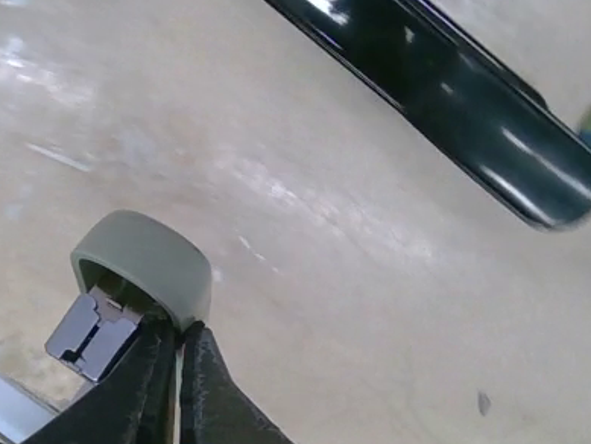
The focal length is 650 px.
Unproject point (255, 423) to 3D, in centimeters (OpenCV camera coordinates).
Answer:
(-0.6, 2.8, 8.9)

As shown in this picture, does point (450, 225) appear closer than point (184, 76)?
No

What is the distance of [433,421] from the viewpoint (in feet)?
1.078

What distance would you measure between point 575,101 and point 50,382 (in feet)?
0.833

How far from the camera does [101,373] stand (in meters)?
0.139

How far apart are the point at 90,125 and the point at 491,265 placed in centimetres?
17.6

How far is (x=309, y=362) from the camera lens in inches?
12.01

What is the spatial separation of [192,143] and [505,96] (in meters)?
0.115

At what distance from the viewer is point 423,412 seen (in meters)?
0.325

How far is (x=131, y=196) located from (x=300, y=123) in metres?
0.073

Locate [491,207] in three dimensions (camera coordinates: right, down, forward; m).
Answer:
(0.078, -0.006, 0.276)

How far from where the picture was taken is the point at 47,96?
236 millimetres

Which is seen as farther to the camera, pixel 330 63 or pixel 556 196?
pixel 330 63

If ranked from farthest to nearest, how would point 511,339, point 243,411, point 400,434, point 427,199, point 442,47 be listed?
point 400,434, point 511,339, point 427,199, point 442,47, point 243,411

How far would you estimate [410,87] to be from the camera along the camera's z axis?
0.191m

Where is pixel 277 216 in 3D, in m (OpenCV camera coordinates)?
(-0.008, -0.002, 0.268)

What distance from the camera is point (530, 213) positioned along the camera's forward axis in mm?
199

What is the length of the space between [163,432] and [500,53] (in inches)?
7.73

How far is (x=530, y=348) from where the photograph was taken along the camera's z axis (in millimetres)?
312

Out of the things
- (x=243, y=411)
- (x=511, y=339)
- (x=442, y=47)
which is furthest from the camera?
(x=511, y=339)

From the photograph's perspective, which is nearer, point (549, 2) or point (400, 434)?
point (549, 2)

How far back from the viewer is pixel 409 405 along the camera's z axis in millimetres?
322

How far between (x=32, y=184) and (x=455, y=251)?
177mm
